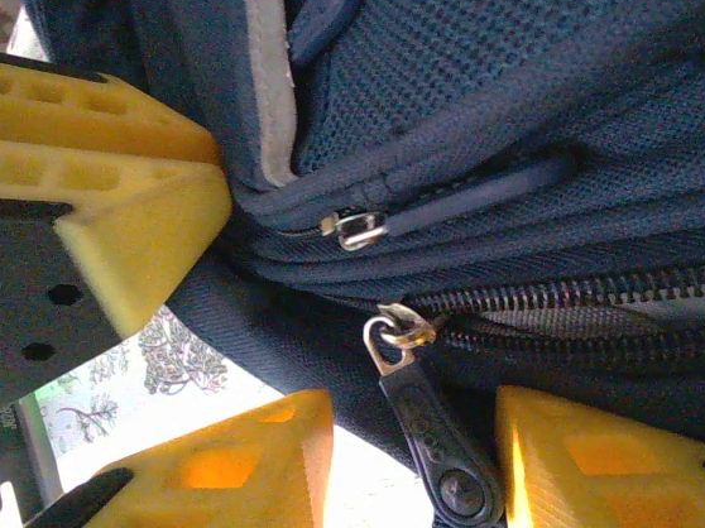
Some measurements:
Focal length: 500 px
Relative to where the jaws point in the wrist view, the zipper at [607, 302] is 3.1 centimetres up.
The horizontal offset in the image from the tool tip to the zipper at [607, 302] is 2.8 centimetres right.
